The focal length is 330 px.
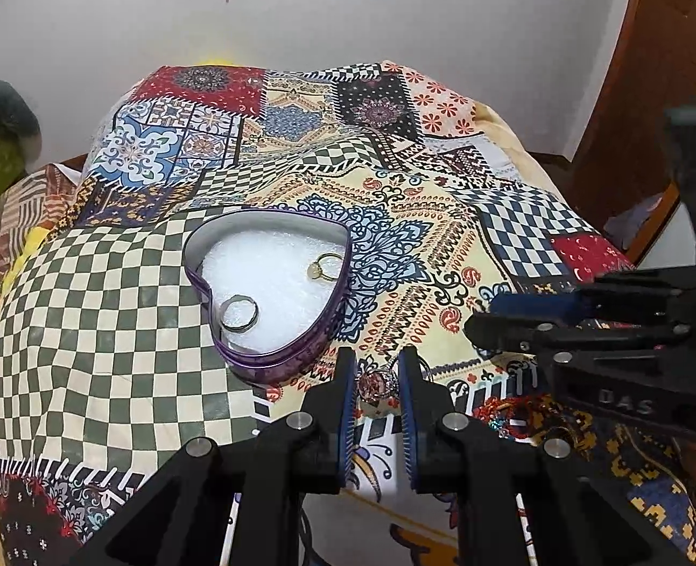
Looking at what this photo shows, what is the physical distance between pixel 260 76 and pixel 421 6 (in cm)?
97.2

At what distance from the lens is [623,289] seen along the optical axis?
124 millimetres

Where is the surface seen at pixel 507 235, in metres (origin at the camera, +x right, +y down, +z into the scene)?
(0.127, -0.038, 0.242)

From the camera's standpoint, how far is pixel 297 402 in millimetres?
162

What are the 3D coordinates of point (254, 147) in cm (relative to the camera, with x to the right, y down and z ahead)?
(-13.6, -19.1, 43.3)

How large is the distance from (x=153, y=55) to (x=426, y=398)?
143.6cm

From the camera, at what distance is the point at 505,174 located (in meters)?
0.469

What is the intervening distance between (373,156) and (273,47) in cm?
108.9

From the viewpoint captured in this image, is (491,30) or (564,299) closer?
(564,299)

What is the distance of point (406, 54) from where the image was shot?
116.0 centimetres

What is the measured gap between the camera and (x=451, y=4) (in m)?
0.981

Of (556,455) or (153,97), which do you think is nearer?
(556,455)

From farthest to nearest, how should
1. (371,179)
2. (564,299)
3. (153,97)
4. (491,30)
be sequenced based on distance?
(491,30) > (153,97) > (371,179) > (564,299)

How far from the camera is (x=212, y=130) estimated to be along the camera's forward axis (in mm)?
424

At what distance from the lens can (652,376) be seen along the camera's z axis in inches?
2.77

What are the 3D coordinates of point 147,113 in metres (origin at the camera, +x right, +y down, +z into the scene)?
(-0.306, -0.245, 0.379)

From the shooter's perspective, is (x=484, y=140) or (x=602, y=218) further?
(x=602, y=218)

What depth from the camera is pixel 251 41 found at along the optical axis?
980 millimetres

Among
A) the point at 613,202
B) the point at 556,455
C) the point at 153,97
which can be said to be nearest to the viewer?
the point at 556,455

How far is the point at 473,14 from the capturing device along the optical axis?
102.5 cm

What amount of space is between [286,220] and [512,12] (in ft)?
5.466

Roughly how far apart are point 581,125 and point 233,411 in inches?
91.68

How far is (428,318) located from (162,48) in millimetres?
1384
